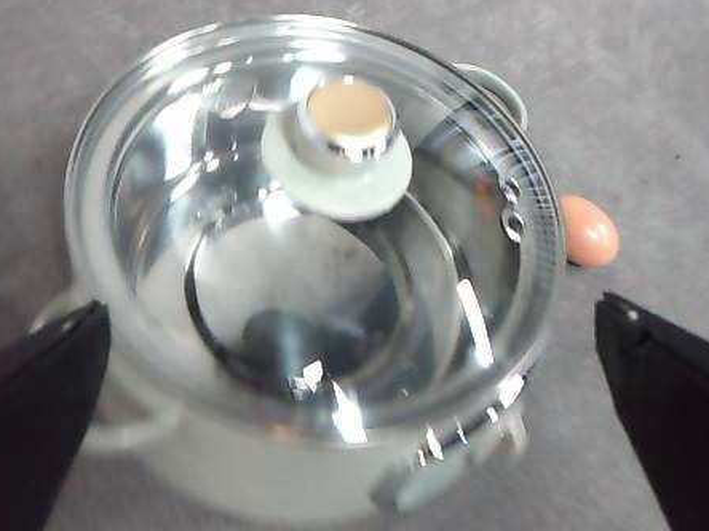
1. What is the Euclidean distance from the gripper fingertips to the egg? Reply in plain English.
Around 0.413 m to the egg.
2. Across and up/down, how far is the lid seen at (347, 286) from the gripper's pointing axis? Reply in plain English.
Go 0.004 m to the left and 0.146 m down.
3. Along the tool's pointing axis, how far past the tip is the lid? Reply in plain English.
It's 0.274 m.
